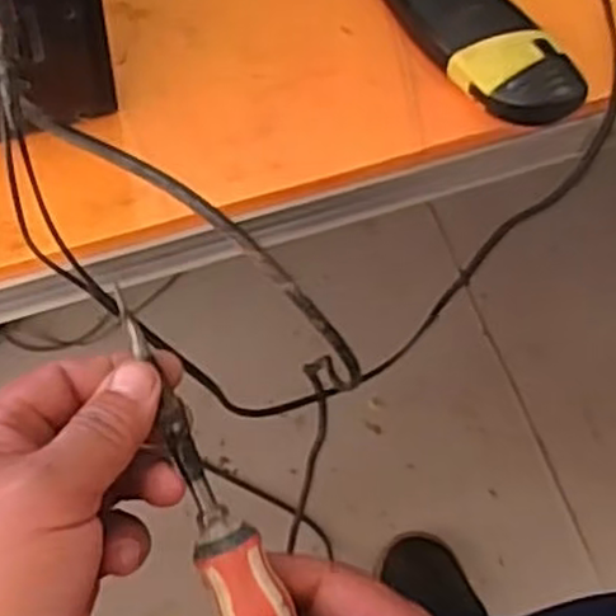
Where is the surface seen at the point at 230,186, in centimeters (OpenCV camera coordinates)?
(-3.2, -4.9, 38.3)

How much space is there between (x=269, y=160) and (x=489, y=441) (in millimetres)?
581

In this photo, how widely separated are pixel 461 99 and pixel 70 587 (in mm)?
257

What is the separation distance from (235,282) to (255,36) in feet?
1.70

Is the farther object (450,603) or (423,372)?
(423,372)

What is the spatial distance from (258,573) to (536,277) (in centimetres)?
73.3

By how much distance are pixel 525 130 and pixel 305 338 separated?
22.20 inches

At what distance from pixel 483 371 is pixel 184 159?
611mm

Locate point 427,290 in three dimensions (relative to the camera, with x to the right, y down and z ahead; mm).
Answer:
(125, -17, 1007)

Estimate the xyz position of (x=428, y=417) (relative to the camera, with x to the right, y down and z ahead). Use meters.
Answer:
(0.118, 0.110, 0.921)

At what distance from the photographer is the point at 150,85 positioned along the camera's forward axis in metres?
0.40

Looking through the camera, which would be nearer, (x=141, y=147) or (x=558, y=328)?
(x=141, y=147)

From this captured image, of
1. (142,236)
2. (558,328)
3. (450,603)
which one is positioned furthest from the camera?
(558,328)

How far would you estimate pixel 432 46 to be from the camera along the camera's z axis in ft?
1.33

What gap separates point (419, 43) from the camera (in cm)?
40.9

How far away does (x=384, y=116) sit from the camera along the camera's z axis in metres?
0.40

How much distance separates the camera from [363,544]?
0.86 meters

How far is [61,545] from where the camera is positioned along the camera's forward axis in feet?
0.84

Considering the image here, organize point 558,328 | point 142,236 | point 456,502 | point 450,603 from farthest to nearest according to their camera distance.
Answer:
point 558,328
point 456,502
point 450,603
point 142,236

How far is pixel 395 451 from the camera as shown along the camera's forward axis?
90.8 centimetres

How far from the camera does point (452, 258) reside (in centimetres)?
99.6

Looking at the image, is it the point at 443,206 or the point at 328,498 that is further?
the point at 443,206

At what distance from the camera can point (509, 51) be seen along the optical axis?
0.39m
